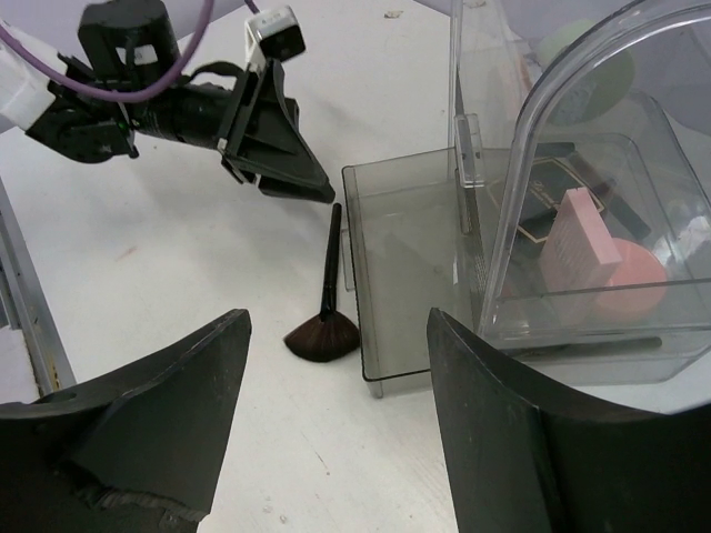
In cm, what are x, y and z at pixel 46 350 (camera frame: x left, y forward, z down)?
(33.8, 46.9, 8.4)

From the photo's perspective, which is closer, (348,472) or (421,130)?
(348,472)

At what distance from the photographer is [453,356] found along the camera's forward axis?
0.115 metres

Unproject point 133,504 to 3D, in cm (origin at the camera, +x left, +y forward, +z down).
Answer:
(3.9, 7.6, 4.1)

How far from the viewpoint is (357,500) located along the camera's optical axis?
34.1cm

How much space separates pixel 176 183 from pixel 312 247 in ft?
0.754

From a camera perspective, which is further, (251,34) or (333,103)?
(333,103)

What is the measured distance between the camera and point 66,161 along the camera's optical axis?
0.641 meters

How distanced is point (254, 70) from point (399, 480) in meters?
0.367

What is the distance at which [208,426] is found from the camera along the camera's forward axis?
4.39 inches

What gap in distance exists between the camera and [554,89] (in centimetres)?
14.4

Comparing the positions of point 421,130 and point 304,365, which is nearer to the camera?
point 304,365

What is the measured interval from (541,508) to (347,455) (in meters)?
0.318

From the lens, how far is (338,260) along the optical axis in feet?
1.525

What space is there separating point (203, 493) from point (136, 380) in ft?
0.138

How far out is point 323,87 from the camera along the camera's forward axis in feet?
2.095

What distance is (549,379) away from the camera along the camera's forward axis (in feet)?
0.297
